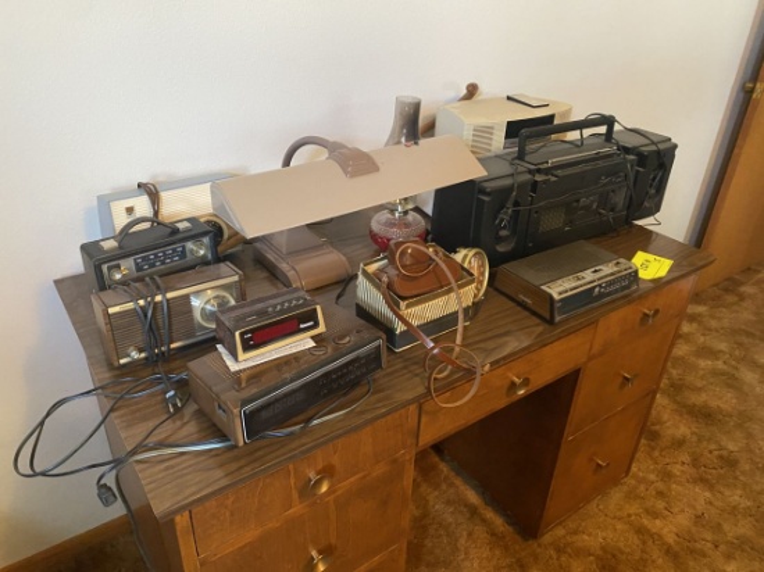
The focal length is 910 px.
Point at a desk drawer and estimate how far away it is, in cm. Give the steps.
Location: (300, 481)
Edge pixels: (195, 536), (414, 422)
Apparent span = √((414 − 195)² + (536 − 422)²) = 247 px
Actual span ≈ 38.0 cm
Depth = focal length × actual span / apparent span = 910 × 38.0 / 247 = 140.0 cm
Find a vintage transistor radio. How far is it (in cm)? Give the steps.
Location: (164, 311)
Edge pixels: (102, 336), (243, 281)
Apparent span = √((243 − 102)² + (336 − 281)²) = 151 px
Actual span ≈ 24.6 cm
Depth = focal length × actual span / apparent span = 910 × 24.6 / 151 = 148.3 cm
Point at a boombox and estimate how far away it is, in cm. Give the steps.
Location: (556, 190)
Edge pixels: (431, 229), (673, 154)
Apparent span = √((673 − 431)² + (229 − 154)²) = 253 px
Actual span ≈ 50.7 cm
Depth = focal length × actual span / apparent span = 910 × 50.7 / 253 = 182.4 cm
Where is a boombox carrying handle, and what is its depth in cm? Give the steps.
Location: (564, 129)
Edge pixels: (517, 140), (614, 120)
Apparent span = √((614 − 517)² + (140 − 120)²) = 99 px
Actual span ≈ 19.5 cm
Depth = focal length × actual span / apparent span = 910 × 19.5 / 99 = 179.2 cm
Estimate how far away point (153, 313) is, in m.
1.451
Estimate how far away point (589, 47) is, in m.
2.318
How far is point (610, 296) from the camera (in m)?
1.744
